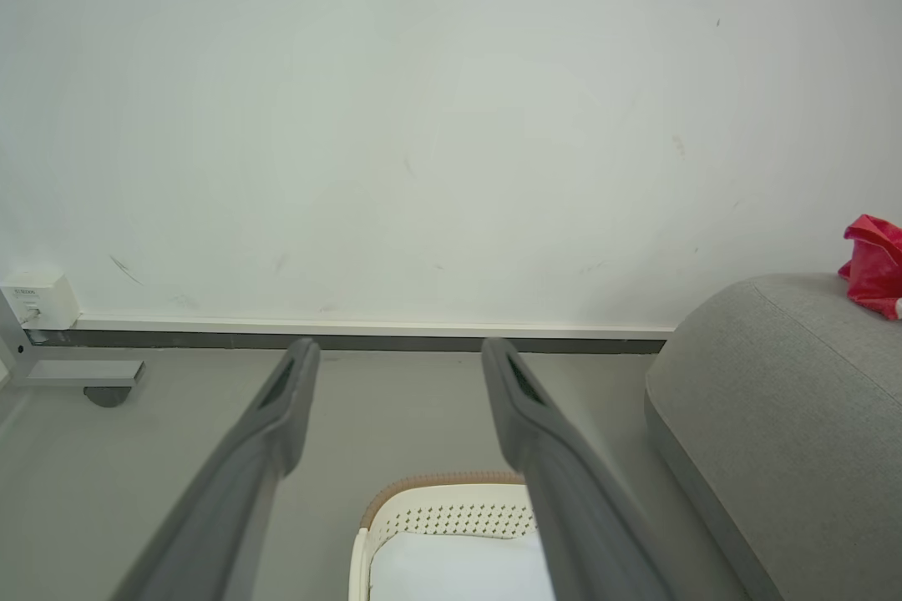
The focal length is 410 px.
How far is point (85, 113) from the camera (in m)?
0.552
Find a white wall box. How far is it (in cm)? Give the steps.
Pixel: (41, 301)
Endpoints: (27, 270), (57, 329)
Size in the image = sqrt((57 - 27)**2 + (329 - 270)**2) = 66 px
True size ~ 10.9 cm
Distance from the camera = focal length * true size / size in the image = 410 * 10.9 / 66 = 67.7 cm
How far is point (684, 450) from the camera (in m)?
0.573
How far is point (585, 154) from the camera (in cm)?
63.9
